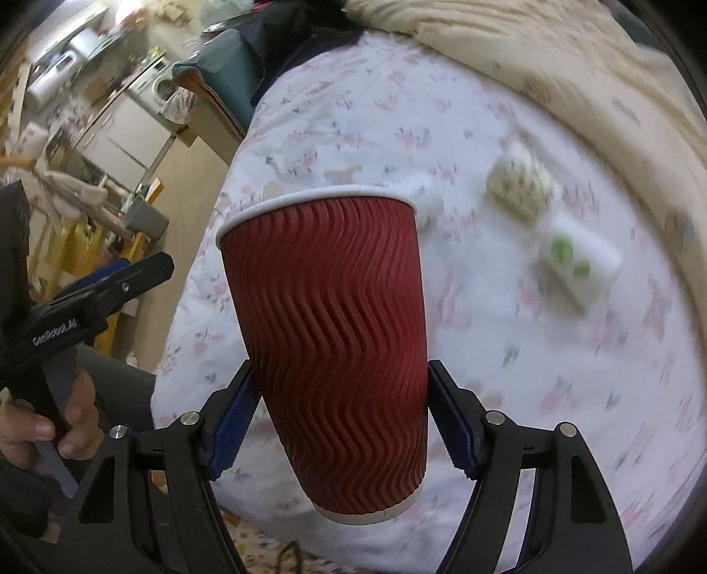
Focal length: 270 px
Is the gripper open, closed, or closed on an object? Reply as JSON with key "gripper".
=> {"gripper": "closed on an object"}
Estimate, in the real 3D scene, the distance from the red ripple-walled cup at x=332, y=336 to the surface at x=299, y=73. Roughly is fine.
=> Roughly 0.67 metres in a straight line.
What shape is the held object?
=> Tapered cylinder, wider at the rim
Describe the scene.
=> A black two-jawed gripper holds a dark red paper cup with wavy ridges above a surface covered in white floral fabric. Other paper cups lie on the fabric, with a cream-coloured cloth along the upper right. A person's hand holds another black device at the left, and a cluttered room is visible behind it.
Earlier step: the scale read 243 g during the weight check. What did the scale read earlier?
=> The scale read 243 g.
